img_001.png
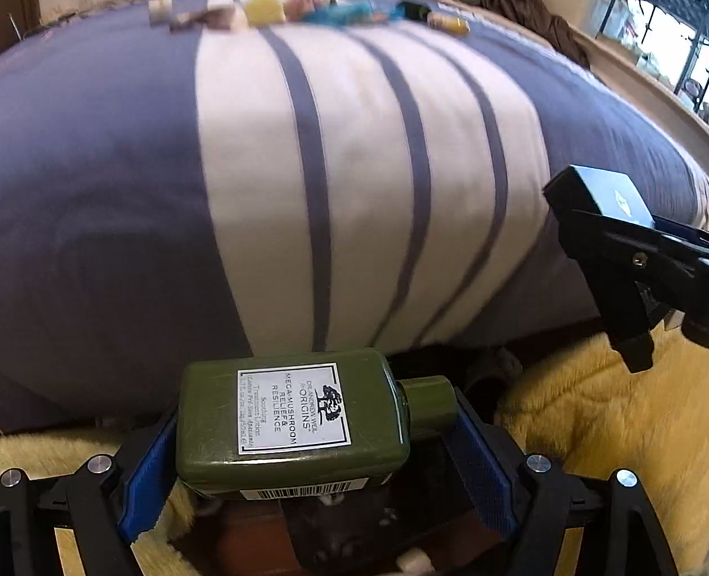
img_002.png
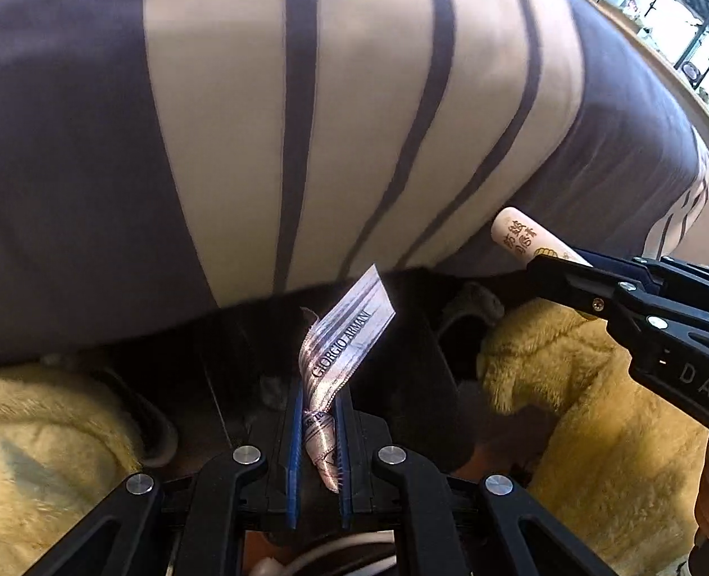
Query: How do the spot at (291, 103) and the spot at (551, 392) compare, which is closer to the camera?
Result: spot at (291, 103)
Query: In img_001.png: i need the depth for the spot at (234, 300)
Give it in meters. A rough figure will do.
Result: 0.17
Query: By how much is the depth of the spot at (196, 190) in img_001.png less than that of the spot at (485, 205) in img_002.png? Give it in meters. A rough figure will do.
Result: 0.07
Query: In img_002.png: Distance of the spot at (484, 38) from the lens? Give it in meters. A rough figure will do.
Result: 0.09
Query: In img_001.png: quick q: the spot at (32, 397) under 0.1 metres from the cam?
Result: No
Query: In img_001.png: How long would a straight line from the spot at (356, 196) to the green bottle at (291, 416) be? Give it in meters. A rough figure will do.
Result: 0.10
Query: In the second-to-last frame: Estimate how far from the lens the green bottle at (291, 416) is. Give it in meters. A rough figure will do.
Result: 0.08
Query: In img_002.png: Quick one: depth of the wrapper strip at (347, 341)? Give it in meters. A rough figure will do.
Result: 0.11
